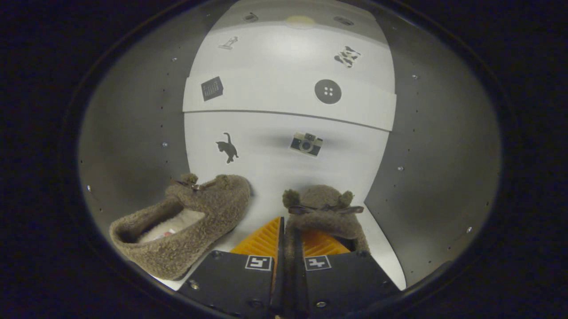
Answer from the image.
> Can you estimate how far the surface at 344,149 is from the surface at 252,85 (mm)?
180 mm
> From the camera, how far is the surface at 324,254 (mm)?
74 mm
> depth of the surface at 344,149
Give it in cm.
21.2 cm
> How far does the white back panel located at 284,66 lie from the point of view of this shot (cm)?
16.6 cm
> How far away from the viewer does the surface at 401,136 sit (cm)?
16.3 cm
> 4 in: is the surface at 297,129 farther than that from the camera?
yes
